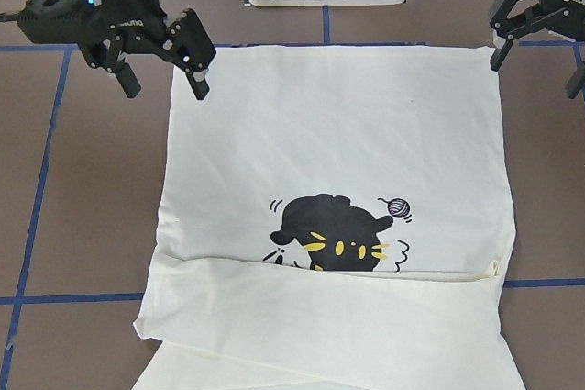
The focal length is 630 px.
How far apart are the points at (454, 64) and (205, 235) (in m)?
0.460
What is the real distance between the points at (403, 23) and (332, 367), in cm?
55.8
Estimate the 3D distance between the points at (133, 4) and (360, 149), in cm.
39.0
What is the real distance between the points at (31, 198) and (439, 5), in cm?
68.4
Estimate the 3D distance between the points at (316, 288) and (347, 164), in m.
0.191
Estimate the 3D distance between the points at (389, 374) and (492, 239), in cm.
23.4
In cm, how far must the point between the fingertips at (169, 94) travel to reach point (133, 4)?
13.4
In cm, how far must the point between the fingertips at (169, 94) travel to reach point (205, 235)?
20.4
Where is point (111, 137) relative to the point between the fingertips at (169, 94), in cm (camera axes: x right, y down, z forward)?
-14.4, 2.8, 18.7
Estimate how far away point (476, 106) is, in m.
0.962
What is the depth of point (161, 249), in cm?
83.9
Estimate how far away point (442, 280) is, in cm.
83.4
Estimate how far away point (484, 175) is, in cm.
91.2
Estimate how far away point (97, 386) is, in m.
0.774
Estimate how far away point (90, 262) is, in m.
0.839
